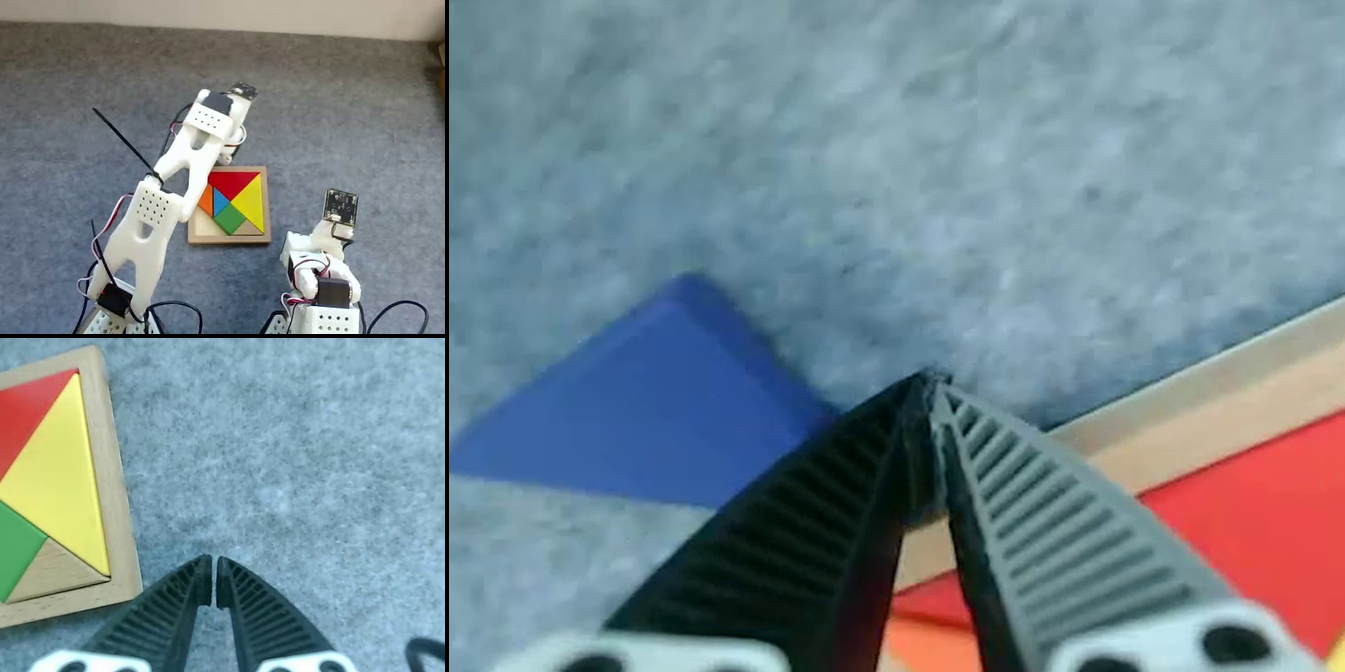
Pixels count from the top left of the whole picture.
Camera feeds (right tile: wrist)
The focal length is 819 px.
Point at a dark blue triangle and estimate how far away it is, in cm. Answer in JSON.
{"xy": [642, 413], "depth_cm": 11.4}
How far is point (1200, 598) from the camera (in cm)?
8.0
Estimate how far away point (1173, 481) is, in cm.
10.9
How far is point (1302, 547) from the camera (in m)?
0.113
